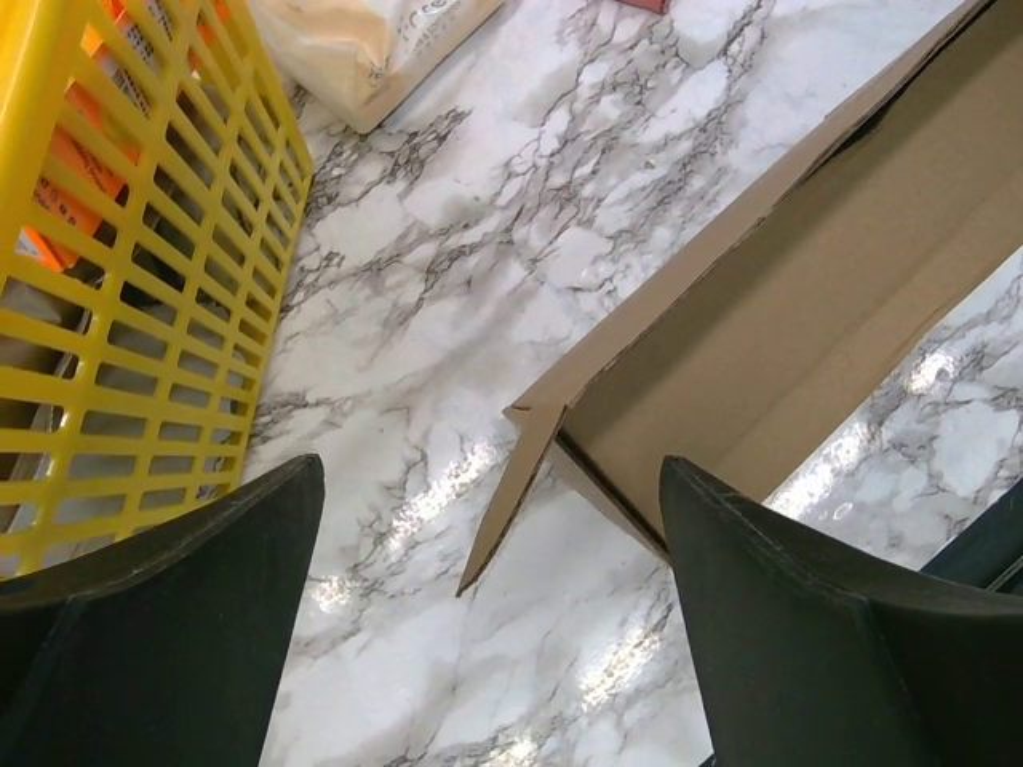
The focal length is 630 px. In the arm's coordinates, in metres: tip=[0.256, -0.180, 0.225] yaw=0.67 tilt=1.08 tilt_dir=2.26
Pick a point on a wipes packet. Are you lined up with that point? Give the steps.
Wipes packet: at (360, 55)
Going straight down, the gripper lands at: (524, 500)
Offset right in the image: about -0.085 m
Offset up in the image: about 0.237 m
Image right, in the arm's axes = (cos(yaw), sin(yaw)) = (cos(0.67), sin(0.67)) = (0.784, 0.621)
Image up, in the arm's axes = (-sin(yaw), cos(yaw)) = (-0.621, 0.784)
Move = offset right * image right + offset up * image up = -0.085 * (0.784, 0.621) + 0.237 * (-0.621, 0.784) = (-0.214, 0.133) m
Goal = tip + move = (0.256, -0.180) + (-0.214, 0.133) = (0.042, -0.047) m
Length of the move = sqrt((-0.214)^2 + 0.133^2) = 0.252 m
Lined up (within 0.02 m)? 0.252 >= 0.02, so no
